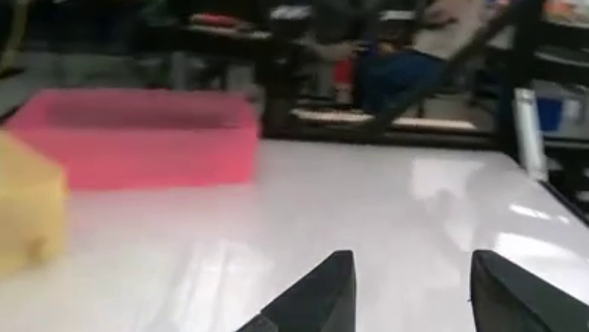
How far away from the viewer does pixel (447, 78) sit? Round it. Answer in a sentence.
Pixel (447, 78) sits 0.72 m from the camera.
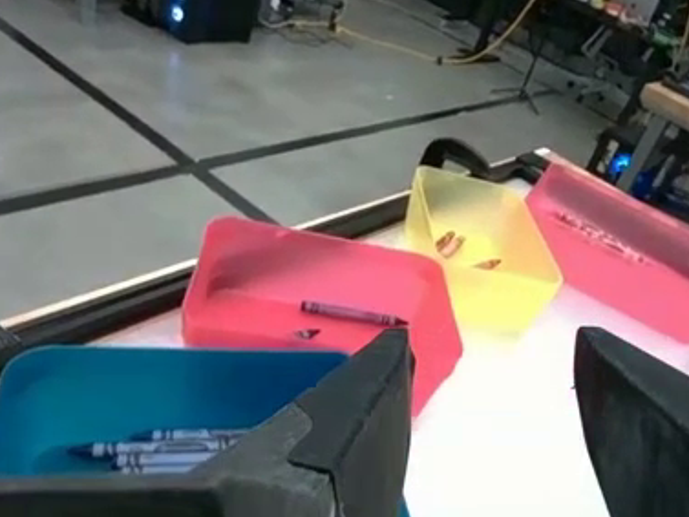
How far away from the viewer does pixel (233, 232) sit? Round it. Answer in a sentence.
Pixel (233, 232) sits 0.47 m from the camera.
